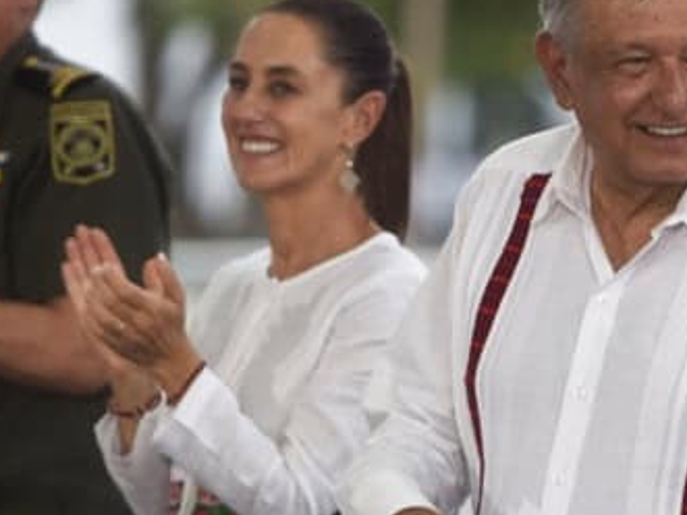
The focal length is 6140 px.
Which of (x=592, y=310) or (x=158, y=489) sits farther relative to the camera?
(x=158, y=489)

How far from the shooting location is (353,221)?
9.56 meters

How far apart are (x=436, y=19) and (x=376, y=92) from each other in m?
62.3

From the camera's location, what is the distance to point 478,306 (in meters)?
7.96

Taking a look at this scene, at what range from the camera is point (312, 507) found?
893 centimetres

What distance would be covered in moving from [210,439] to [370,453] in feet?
1.91

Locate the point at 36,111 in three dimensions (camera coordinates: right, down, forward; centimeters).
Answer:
(-51, -24, 1022)

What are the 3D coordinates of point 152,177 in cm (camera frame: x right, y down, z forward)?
(-32, -13, 1028)

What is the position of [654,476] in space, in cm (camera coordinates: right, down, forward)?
(38, 27, 755)

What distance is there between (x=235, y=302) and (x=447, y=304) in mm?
1586

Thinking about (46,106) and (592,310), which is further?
(46,106)

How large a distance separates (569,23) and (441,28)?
2753 inches

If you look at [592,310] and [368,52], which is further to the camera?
[368,52]

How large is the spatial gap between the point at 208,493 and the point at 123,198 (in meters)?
0.94

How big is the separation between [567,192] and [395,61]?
1.80 meters

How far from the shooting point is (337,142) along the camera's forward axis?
9.54 m

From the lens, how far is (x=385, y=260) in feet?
30.9

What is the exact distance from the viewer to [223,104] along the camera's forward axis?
9.53 metres

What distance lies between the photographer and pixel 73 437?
10.2 metres

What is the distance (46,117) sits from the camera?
10.2 m

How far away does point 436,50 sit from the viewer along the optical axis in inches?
2880
